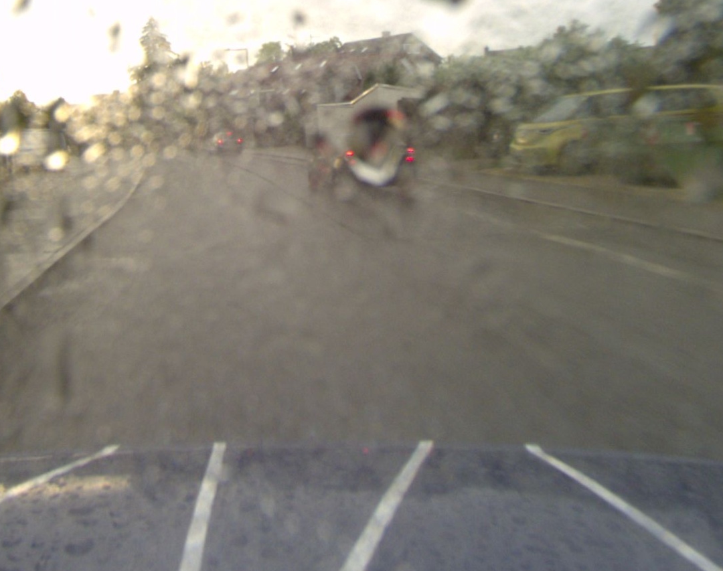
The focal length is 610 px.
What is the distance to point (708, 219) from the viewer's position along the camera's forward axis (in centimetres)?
911

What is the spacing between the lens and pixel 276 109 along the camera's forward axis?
5686 cm

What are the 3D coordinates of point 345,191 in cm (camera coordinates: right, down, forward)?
(-43, -207, 1379)

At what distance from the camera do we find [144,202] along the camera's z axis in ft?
45.2

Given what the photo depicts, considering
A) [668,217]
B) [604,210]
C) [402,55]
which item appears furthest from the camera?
[402,55]

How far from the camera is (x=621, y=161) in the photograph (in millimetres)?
12394

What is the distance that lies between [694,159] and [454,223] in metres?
4.67

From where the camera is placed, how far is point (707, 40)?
19288 mm

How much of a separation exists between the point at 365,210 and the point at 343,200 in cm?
135

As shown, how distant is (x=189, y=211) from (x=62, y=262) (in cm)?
530

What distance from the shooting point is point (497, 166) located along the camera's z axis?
17.2 meters

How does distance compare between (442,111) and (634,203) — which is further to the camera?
(442,111)

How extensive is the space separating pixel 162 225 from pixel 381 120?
14.9 metres

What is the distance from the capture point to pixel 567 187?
12665mm

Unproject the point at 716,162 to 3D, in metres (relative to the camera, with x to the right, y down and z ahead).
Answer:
(5.79, -2.21, 11.74)

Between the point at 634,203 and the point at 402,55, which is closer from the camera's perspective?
the point at 634,203

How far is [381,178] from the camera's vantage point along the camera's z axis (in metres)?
11.6

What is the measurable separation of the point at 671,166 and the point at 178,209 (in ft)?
29.6

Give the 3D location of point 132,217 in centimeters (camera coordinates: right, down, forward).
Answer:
(-456, -124, 1148)

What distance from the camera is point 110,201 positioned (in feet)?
44.6

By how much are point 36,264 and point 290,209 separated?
5350mm

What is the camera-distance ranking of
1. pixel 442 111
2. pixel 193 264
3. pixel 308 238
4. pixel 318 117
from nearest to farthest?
pixel 193 264, pixel 308 238, pixel 442 111, pixel 318 117
